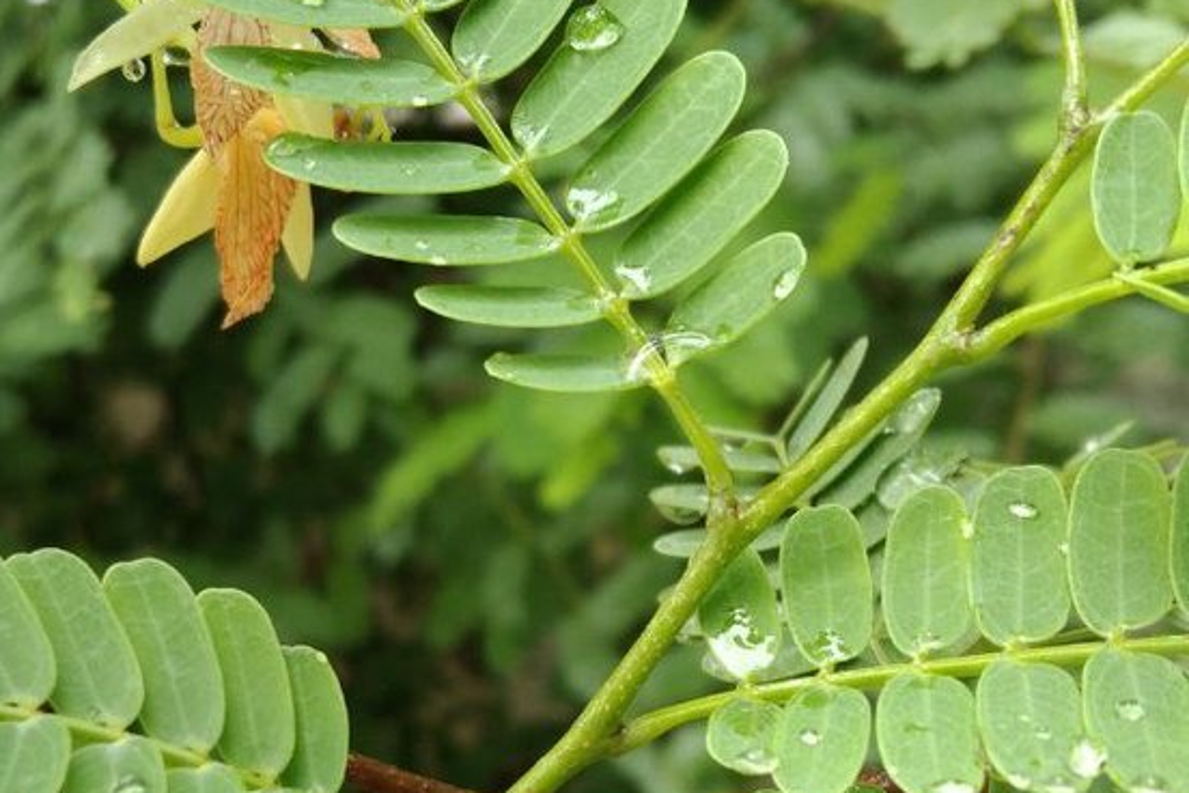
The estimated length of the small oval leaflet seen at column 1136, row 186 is 0.6 in.
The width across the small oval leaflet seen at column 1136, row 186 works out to 0.3 in.
